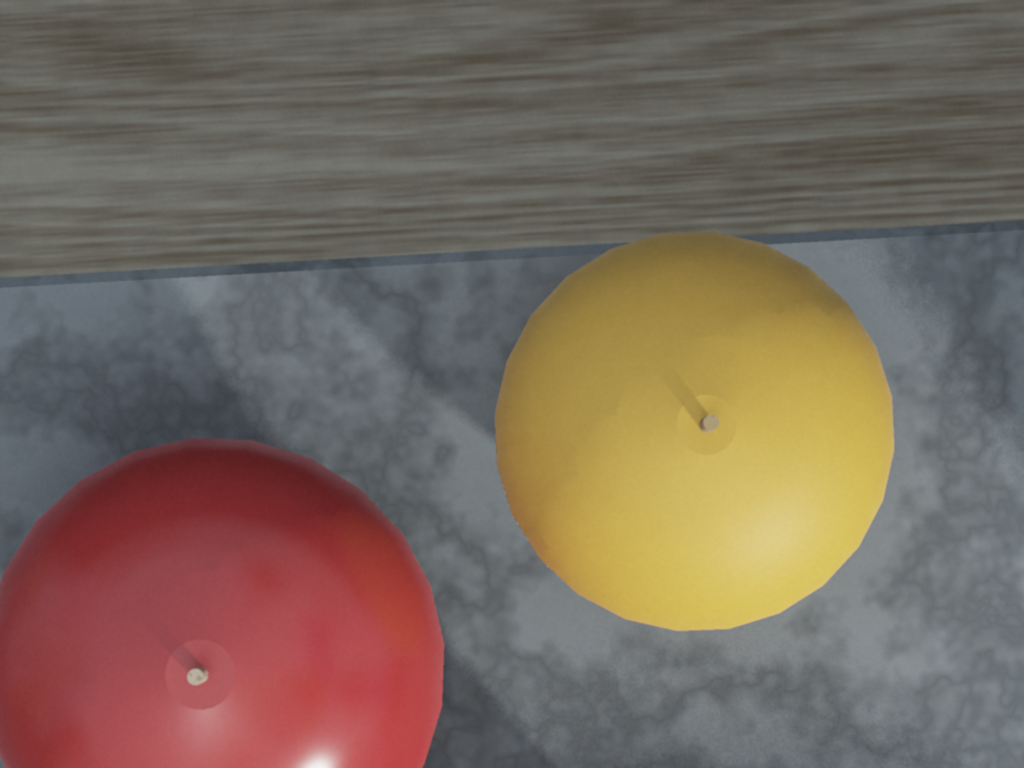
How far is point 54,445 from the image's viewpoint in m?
0.615

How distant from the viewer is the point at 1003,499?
24.31 inches

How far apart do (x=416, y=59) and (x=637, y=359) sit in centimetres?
69.8

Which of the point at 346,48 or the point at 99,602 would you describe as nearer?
the point at 99,602

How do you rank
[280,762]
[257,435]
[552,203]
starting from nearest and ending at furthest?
1. [280,762]
2. [257,435]
3. [552,203]

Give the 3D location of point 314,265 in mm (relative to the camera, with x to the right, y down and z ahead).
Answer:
(-35, -21, 618)

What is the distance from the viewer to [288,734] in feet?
1.788

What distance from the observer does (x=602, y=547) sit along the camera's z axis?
22.17 inches

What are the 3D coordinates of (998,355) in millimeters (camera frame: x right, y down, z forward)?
(87, -5, 619)

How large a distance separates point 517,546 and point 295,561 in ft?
0.245

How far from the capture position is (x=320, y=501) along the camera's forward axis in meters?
0.561

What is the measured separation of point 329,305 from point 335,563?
0.252ft

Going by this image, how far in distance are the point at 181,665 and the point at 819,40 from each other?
0.742 m

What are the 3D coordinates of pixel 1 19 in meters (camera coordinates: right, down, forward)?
(-0.184, -0.131, 1.242)

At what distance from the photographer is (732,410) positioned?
55.5cm

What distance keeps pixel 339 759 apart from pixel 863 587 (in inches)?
4.50

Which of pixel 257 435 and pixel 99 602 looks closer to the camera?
pixel 99 602

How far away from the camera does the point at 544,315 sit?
0.574 meters

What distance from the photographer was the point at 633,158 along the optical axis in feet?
4.079

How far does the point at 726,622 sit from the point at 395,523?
0.071 metres

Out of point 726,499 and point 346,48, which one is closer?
point 726,499

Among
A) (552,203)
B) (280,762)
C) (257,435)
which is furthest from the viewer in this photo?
(552,203)

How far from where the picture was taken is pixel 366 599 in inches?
21.82
